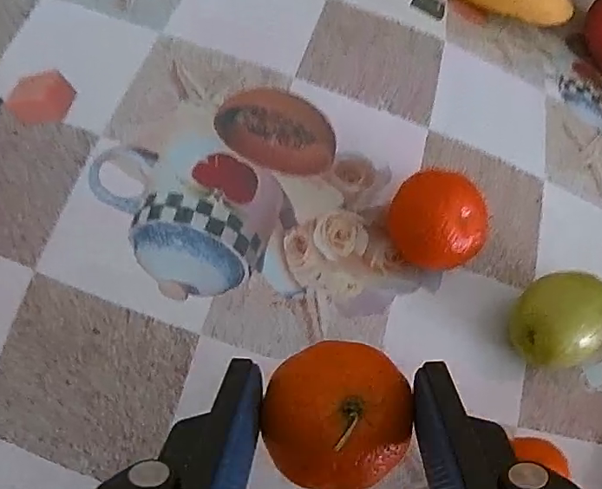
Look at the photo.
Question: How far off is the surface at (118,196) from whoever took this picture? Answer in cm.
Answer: About 20 centimeters

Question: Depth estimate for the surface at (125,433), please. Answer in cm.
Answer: About 17 centimeters

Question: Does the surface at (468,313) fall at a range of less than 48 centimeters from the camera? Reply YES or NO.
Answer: YES

